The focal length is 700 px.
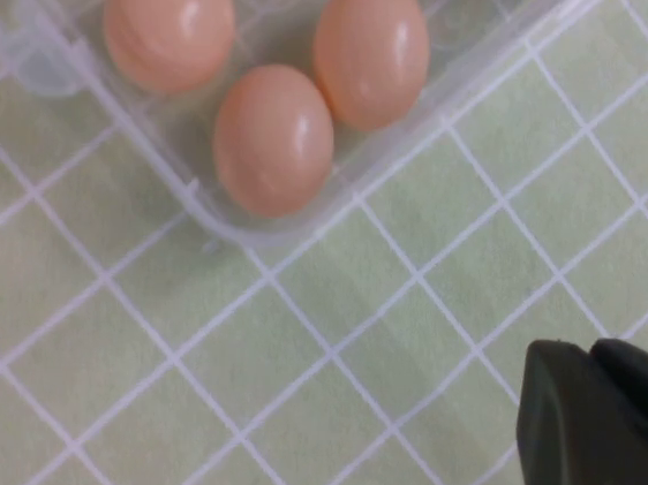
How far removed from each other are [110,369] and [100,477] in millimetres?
42

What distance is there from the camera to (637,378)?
9.8 centimetres

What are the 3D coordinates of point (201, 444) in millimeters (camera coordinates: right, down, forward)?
(-49, 81, 281)

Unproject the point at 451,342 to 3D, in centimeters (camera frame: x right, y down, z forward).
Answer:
(5.4, 4.2, 29.5)

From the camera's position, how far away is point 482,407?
0.296 metres

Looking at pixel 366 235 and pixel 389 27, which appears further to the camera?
pixel 366 235

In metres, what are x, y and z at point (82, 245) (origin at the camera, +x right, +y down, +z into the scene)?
(-0.094, 0.001, 0.275)

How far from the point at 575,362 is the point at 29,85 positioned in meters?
0.240

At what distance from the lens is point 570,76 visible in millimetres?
303

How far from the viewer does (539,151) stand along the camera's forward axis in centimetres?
30.1

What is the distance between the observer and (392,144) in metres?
0.292

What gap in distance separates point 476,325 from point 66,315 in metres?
0.166

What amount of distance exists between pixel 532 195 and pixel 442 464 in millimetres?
120

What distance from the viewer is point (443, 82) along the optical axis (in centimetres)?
29.5

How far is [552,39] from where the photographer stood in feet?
0.992

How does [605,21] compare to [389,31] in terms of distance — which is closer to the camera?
[389,31]

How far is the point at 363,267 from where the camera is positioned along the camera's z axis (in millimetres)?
290

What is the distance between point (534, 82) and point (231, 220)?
0.464 ft

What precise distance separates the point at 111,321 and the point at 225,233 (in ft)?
0.185

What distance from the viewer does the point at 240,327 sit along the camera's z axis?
0.284 metres

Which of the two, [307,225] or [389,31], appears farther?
[307,225]
